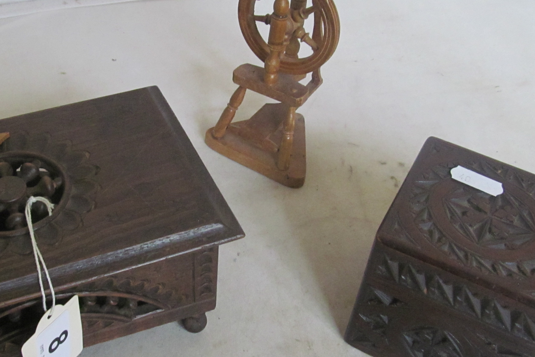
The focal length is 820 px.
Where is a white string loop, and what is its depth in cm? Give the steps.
Position in the image: (37, 250)
Edges: (33, 195), (51, 314)
Apparent size = √((51 − 33)² + (314 − 195)²) = 120 px
Actual size ≈ 6.3 cm
Depth = focal length × actual size ÷ apparent size = 820 × 6.3 ÷ 120 = 43.0 cm
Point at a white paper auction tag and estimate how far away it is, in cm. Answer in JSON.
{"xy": [52, 345], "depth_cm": 44.1}
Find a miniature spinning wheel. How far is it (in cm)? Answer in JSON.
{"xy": [282, 47], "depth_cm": 57.7}
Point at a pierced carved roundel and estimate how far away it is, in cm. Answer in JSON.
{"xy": [9, 192], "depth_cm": 46.7}
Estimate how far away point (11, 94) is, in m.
0.722
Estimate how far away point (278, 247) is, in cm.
57.9
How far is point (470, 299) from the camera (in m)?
0.442
